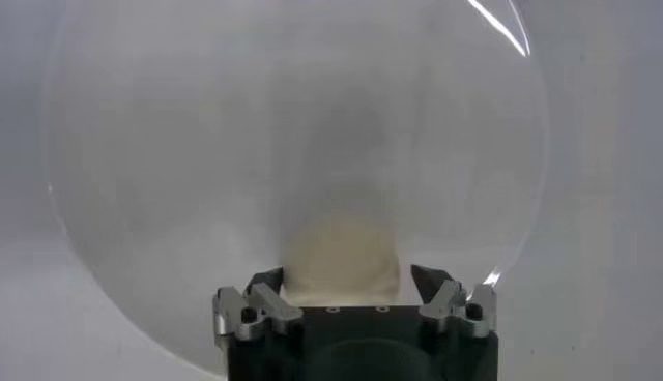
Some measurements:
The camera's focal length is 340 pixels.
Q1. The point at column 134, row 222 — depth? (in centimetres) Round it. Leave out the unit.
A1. 20

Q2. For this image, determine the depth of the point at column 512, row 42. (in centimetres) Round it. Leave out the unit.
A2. 24

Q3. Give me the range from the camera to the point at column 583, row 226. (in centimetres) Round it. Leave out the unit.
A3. 29

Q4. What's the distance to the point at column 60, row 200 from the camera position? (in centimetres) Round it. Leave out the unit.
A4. 19

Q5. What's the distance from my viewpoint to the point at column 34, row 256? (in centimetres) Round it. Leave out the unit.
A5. 20

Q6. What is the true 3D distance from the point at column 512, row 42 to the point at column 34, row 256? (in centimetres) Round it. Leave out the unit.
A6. 34

